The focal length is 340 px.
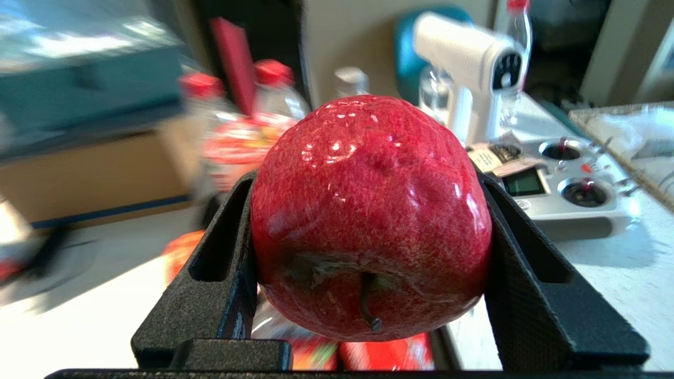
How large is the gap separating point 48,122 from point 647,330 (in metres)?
0.757

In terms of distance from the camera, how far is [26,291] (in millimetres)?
452

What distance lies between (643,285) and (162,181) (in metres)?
0.632

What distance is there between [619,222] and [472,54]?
0.898ft

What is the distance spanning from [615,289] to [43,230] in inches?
30.41

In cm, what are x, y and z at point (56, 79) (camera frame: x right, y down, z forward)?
(-37.2, -13.9, 45.7)

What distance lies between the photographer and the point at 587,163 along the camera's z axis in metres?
0.477

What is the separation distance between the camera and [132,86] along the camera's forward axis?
493 millimetres

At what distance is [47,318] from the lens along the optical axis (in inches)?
16.53

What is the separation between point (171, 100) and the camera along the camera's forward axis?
0.522 m

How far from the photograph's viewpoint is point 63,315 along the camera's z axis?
422 millimetres

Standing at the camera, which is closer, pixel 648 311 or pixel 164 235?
pixel 648 311

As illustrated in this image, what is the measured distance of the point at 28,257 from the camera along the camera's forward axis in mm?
494

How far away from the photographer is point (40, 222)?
1.723 ft

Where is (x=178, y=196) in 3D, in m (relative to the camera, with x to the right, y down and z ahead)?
(-0.254, 0.016, 0.548)

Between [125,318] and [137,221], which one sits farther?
[137,221]

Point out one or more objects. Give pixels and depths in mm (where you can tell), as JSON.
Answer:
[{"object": "glossy red apple", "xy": [369, 210]}, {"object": "white spray gun", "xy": [468, 62]}, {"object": "grey controller", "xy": [569, 190], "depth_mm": 443}]
